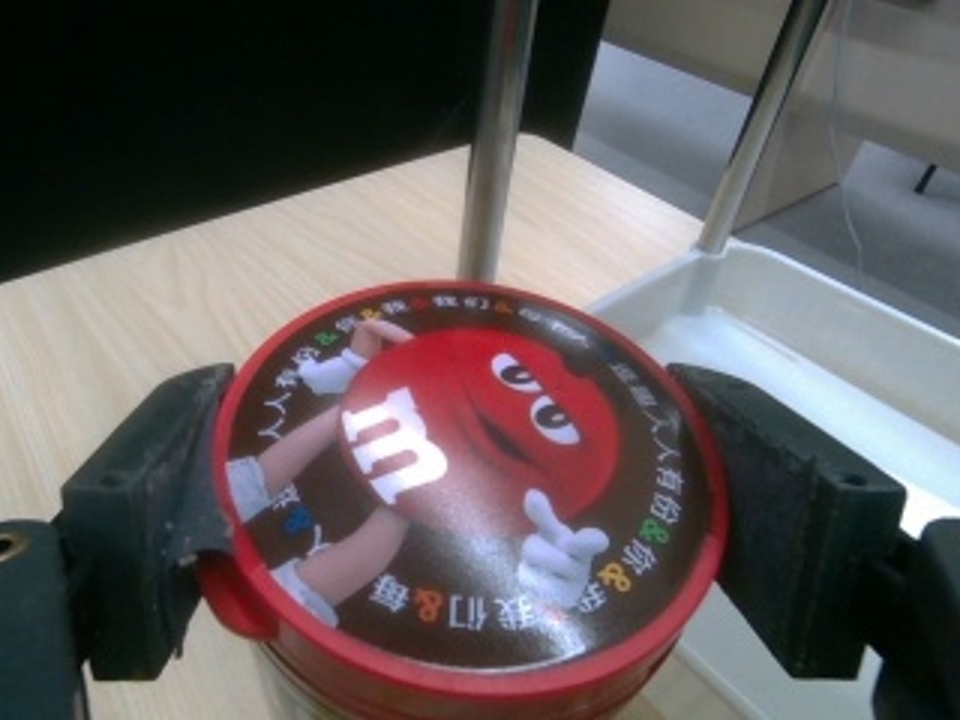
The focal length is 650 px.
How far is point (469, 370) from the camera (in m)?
0.090
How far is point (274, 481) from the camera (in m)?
0.077
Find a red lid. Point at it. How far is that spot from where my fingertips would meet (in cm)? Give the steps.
Where the fingertips would meet: at (440, 398), depth ≈ 11.2 cm
Red lid: at (472, 490), depth ≈ 7.7 cm
Ahead = object depth − fingertip depth = 7.7 − 11.2 = -3.5 cm
Right of the fingertips ≈ 0.1 cm
Down from the fingertips ≈ 0.9 cm
Total distance = √(ahead² + right² + down²) = √((-3.5)² + 0.1² + 0.9²) = 3.6 cm
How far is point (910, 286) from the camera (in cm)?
153.5
